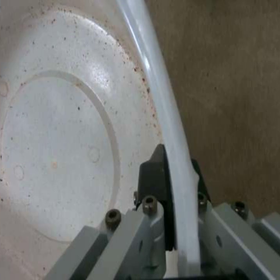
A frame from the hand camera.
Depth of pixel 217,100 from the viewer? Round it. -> 0.66 meters
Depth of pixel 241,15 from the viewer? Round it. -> 0.58 meters
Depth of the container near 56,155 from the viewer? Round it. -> 0.19 meters
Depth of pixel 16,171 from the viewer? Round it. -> 0.20 meters
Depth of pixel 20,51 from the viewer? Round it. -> 0.18 meters
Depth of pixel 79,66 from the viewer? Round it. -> 0.17 meters
